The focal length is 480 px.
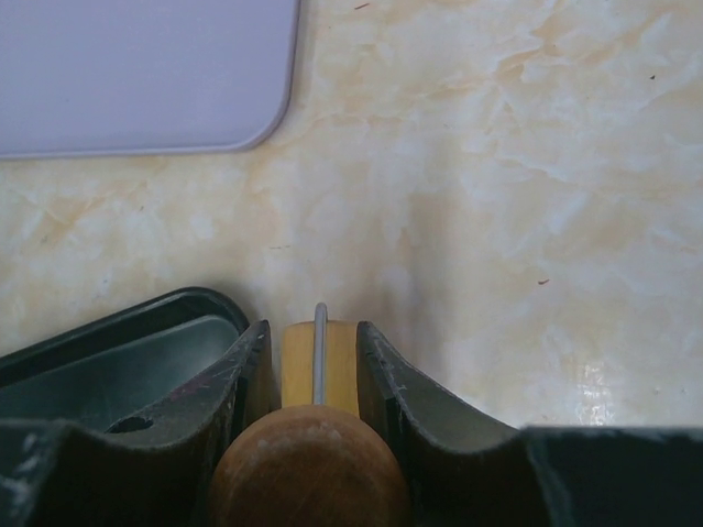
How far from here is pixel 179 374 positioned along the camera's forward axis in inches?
11.16

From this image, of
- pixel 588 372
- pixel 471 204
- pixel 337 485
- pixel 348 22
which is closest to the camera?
pixel 337 485

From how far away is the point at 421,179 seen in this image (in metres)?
0.257

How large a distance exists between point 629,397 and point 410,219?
13.1cm

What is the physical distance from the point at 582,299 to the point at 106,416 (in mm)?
286

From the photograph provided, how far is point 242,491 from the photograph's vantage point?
0.246ft

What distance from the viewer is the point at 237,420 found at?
0.086 meters

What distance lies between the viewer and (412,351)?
248 millimetres

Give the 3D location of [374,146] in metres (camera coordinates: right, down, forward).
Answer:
(0.013, -0.065, 0.267)

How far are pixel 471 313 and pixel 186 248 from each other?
175 mm

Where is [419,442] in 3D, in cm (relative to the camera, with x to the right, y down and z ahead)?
(1.0, 2.5, 6.7)

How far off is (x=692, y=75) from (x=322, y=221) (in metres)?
0.191

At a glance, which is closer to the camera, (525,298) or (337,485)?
(337,485)

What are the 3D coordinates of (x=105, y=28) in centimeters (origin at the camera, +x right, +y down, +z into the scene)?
(-17.7, -17.0, 33.2)

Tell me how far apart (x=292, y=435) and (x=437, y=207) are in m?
0.193

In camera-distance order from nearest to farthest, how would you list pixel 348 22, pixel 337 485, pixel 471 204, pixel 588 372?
pixel 337 485, pixel 588 372, pixel 471 204, pixel 348 22

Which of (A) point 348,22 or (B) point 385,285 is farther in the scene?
(A) point 348,22

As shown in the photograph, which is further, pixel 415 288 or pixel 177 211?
pixel 177 211

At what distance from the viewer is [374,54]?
274 mm

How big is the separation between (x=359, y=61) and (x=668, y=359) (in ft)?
0.717

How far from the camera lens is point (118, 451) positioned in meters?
0.041

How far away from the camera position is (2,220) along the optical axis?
343 mm

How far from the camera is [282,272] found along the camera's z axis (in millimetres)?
273
